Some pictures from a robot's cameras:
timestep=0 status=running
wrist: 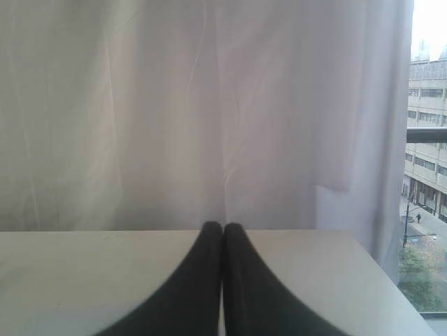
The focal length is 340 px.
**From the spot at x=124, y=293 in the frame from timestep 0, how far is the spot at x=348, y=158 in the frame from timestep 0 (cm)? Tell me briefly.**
Somewhere around 56.6 cm.

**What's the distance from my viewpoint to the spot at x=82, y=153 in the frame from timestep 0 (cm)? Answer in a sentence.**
The spot at x=82, y=153 in the frame from timestep 0 sits about 81.5 cm away.

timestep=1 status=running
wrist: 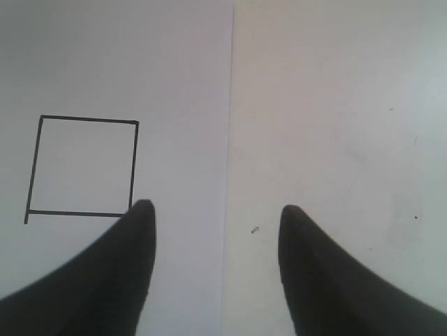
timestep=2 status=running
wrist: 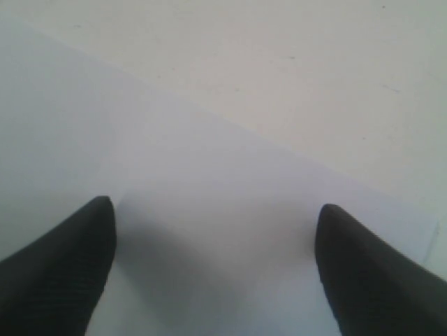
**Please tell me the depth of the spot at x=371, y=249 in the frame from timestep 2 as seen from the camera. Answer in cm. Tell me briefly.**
8.9 cm, roughly.

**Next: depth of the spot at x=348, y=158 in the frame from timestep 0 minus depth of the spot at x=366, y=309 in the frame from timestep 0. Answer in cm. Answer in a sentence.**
It's 31.1 cm deeper.

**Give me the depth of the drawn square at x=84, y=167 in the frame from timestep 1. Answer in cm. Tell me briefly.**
About 30.1 cm from the camera.

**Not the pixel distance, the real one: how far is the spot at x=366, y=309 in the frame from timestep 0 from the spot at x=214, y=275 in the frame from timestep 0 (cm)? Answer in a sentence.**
It comes to 49.7 cm.

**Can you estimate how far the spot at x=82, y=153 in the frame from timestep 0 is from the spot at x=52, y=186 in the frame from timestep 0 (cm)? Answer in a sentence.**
I get 11.6 cm.

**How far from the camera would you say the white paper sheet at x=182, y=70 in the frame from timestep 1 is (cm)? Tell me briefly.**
Close to 32.8 cm.

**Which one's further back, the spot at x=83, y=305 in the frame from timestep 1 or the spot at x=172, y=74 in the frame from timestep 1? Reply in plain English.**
Looks like the spot at x=172, y=74 in the frame from timestep 1.

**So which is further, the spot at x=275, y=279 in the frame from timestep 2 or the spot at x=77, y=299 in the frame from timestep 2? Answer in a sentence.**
The spot at x=275, y=279 in the frame from timestep 2 is the farther one.

